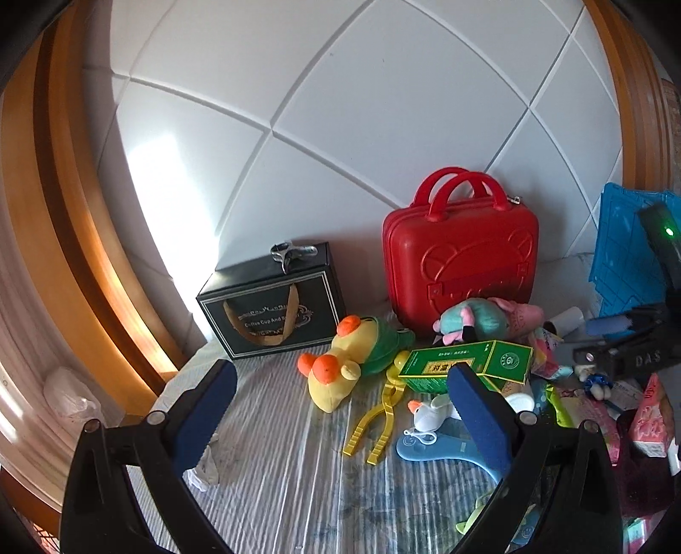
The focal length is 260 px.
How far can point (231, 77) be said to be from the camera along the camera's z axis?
13.83 inches

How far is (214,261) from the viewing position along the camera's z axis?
0.549 metres

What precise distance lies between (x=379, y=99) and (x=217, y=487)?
729 mm

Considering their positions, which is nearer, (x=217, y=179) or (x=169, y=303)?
(x=217, y=179)

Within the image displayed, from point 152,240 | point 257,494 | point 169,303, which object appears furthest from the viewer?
point 169,303

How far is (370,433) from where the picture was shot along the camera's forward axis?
1.125 ft

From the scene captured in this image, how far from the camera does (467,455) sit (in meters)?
0.263

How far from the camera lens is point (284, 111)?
1.323 ft

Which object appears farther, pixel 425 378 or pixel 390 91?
pixel 390 91

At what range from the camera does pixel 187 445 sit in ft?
0.211

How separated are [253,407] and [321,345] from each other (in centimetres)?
18.9

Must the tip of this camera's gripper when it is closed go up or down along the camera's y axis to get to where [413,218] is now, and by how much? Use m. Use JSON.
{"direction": "up", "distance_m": 0.142}

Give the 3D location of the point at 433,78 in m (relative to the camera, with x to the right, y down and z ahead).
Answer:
(0.187, -0.415, 0.369)

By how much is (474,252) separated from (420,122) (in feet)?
0.908

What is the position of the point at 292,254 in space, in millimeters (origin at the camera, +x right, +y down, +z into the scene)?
(-87, -63, 480)

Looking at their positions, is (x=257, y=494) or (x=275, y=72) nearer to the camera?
(x=257, y=494)

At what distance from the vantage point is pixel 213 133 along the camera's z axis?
0.408 metres

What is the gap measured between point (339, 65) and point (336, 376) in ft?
1.784

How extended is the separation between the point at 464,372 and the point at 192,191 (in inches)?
22.42

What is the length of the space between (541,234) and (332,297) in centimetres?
58.8

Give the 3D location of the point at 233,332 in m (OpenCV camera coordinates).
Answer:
(-0.218, 0.091, 0.504)

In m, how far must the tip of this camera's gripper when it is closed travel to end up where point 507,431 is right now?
0.089

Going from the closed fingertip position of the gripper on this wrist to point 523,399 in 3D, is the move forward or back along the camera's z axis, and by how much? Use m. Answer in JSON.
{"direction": "forward", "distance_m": 0.097}

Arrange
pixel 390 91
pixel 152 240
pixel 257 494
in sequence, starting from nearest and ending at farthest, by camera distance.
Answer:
pixel 257 494 < pixel 390 91 < pixel 152 240

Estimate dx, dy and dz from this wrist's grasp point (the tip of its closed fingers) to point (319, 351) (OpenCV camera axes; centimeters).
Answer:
(-4.0, 9.4, 38.8)

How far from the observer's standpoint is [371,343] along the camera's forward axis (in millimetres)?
390

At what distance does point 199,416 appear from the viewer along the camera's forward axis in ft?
0.248
